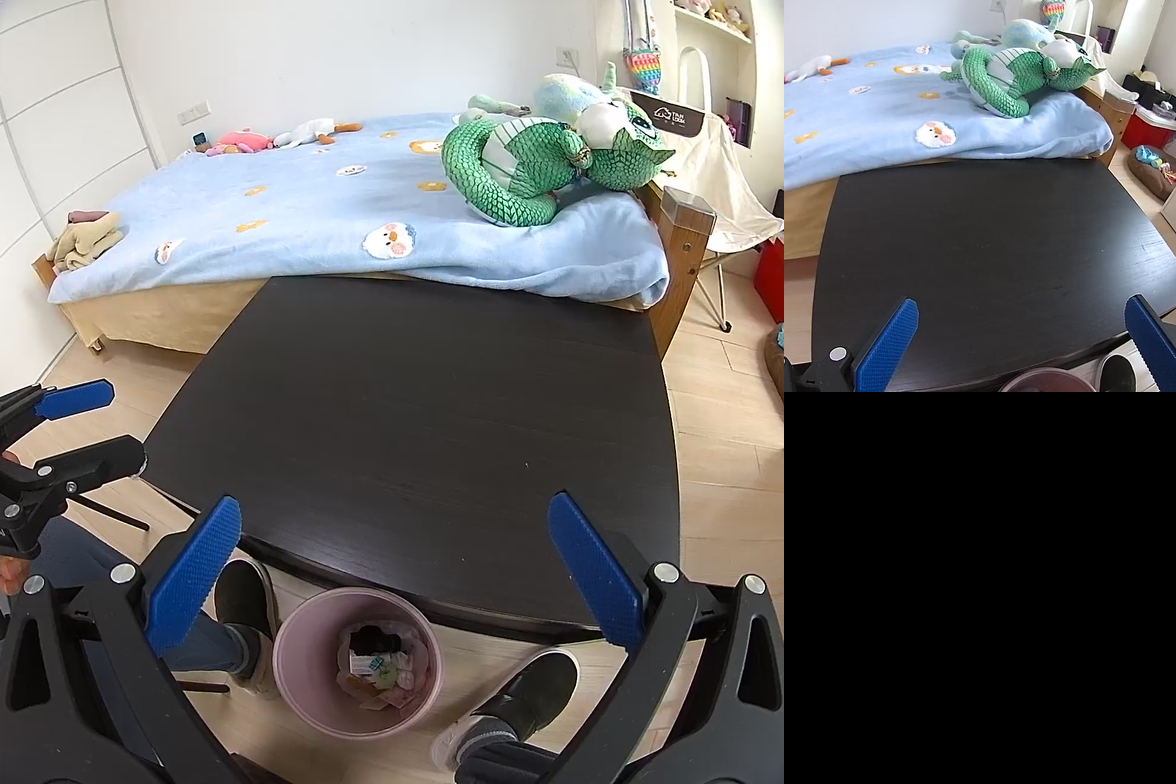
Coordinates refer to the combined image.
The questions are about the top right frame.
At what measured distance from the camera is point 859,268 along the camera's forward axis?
1.013ft

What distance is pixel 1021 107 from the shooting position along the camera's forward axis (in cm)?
58.1

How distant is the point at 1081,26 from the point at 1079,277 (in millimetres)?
1535

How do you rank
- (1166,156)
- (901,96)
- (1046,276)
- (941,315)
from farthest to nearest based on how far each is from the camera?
(1166,156) → (901,96) → (1046,276) → (941,315)

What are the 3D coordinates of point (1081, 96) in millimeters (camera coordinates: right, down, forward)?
(279, -294, 645)

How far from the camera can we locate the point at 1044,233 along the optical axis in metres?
0.375

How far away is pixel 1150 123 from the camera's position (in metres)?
1.282

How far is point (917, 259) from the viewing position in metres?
0.327

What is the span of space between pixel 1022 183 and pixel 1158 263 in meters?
0.290

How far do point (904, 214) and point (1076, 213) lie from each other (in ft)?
0.945

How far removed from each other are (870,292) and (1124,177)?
1.346 m

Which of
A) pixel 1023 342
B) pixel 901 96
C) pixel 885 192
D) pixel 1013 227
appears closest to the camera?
pixel 1023 342

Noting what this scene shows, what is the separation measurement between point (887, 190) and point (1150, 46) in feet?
6.758

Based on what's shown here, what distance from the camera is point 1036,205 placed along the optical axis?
16.64 inches

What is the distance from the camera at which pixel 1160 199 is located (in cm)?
111.0

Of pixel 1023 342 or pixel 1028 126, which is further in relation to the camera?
pixel 1028 126

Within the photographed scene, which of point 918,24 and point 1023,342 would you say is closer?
point 1023,342

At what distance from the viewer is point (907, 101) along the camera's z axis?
69.0 cm

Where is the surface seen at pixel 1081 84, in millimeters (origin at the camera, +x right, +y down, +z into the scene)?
(273, -325, 625)

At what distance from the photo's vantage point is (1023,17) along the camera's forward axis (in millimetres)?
1193

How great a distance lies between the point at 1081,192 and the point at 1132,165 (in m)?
1.064

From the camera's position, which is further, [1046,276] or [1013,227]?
[1013,227]

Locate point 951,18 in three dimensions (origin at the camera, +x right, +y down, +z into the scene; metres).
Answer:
(-0.212, -1.041, 1.205)
